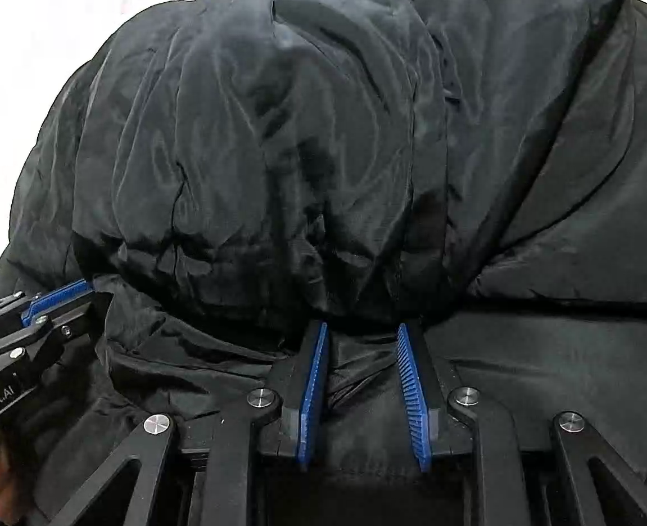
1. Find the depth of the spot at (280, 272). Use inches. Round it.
The spot at (280, 272) sits 4 in from the camera.
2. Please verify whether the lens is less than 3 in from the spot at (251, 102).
no
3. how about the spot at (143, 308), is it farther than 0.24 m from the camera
no
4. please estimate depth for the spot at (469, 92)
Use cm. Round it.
The spot at (469, 92) sits 10 cm from the camera.
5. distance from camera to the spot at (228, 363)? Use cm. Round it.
Relative to the camera, the spot at (228, 363) sits at a depth of 12 cm.
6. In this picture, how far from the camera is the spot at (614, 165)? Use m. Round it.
Measured from the camera, the spot at (614, 165) is 0.08 m away.
